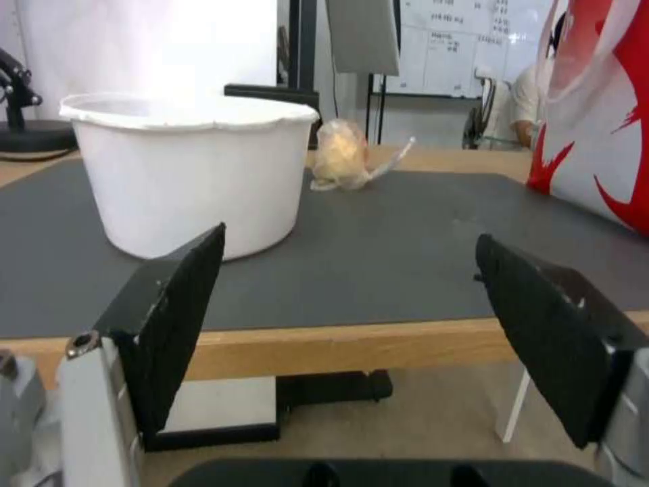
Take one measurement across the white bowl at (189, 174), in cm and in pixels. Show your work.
Physical span ≈ 18.4 cm
Endpoints: (86, 172), (302, 177)
Apparent span = √((302 - 86)² + (177 - 172)²) = 216 px
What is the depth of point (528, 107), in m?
2.053
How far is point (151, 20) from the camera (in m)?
0.721
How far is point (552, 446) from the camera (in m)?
1.168
